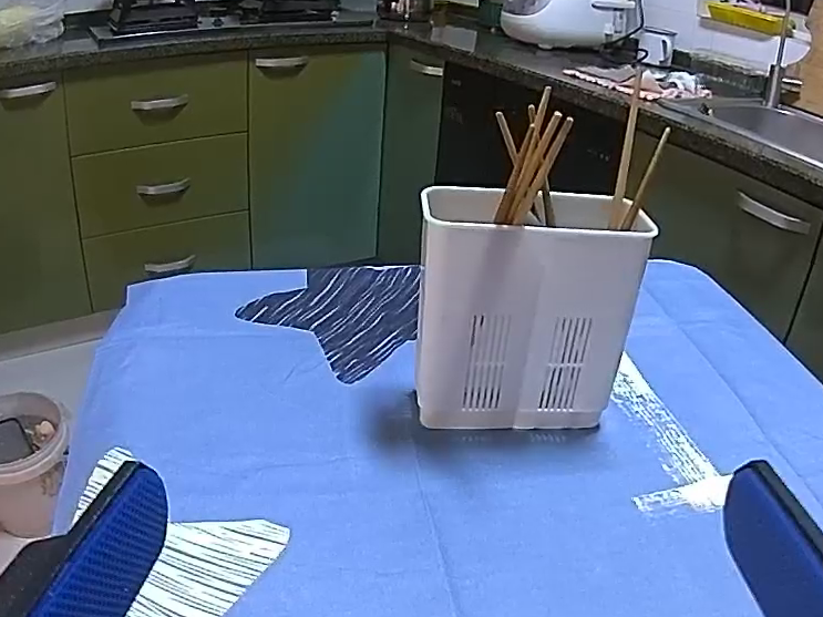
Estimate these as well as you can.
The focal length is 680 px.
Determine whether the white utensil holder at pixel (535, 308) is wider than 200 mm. No.
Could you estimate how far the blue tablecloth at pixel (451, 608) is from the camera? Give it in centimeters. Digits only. 33.6
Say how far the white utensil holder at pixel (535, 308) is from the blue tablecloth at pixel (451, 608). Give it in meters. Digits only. 0.188
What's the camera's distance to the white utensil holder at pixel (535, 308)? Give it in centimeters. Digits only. 42.3
